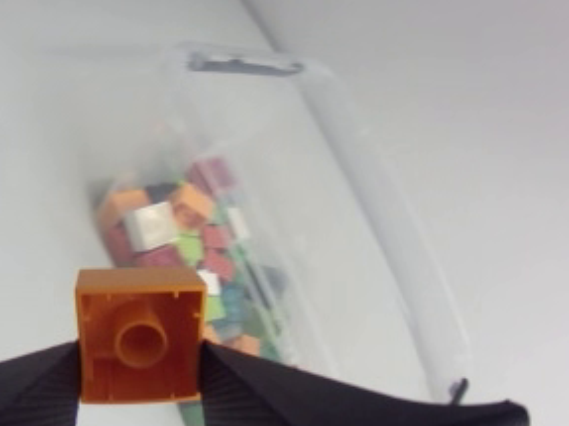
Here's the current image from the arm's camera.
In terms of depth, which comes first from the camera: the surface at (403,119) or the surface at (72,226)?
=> Looks like the surface at (72,226).
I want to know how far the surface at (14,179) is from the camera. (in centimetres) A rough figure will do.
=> I'd estimate 31 cm.
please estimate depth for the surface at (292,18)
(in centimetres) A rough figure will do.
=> Estimated at 72 cm.
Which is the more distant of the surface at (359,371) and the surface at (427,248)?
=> The more distant is the surface at (427,248).
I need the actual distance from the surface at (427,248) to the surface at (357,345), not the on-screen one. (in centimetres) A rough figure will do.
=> Somewhere around 19 cm.
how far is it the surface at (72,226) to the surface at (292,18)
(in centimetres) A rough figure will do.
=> 55 cm
